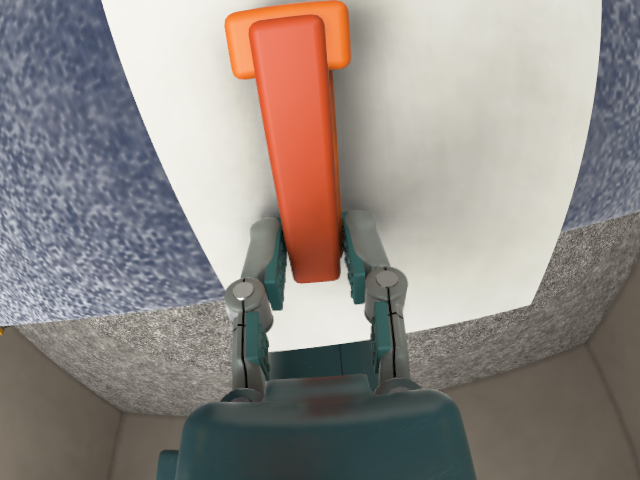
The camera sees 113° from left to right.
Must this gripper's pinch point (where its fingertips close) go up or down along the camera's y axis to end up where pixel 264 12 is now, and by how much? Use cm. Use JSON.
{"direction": "up", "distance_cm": 5.5}

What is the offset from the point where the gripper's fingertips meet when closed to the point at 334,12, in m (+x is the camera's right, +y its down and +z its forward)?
(0.005, -0.055, -0.058)

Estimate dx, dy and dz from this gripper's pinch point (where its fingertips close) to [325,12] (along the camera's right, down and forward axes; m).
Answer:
(0.003, -0.055, -0.058)

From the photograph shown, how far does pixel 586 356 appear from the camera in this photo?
1.799 meters

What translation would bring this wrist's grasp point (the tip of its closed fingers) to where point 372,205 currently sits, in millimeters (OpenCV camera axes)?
(23, -17, 7)

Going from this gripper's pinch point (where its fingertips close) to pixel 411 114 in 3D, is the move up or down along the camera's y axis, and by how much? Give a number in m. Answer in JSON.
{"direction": "up", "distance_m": 0.046}

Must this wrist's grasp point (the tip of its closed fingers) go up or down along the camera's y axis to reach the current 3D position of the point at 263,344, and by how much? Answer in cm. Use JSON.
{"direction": "down", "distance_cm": 2.6}

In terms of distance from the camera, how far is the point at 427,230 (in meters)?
0.136

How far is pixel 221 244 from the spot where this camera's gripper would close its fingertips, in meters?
0.044

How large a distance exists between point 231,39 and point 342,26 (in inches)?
1.03

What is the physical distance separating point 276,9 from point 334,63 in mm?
19

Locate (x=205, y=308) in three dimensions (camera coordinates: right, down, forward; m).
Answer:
(-0.486, 0.291, 1.302)

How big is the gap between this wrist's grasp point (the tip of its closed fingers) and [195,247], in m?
0.058

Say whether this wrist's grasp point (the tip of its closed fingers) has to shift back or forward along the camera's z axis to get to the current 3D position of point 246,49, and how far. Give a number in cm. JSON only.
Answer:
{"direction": "back", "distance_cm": 5.4}

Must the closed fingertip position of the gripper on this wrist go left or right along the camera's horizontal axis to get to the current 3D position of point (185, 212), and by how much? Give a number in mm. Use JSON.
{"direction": "left", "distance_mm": 53}

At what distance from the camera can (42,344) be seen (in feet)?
5.199

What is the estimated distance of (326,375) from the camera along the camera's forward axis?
375 millimetres

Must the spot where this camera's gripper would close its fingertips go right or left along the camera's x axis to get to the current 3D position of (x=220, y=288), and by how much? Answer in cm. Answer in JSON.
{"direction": "left", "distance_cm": 4.9}

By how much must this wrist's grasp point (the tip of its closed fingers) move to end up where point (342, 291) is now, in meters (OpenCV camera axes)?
(0.013, 0.022, 0.039)
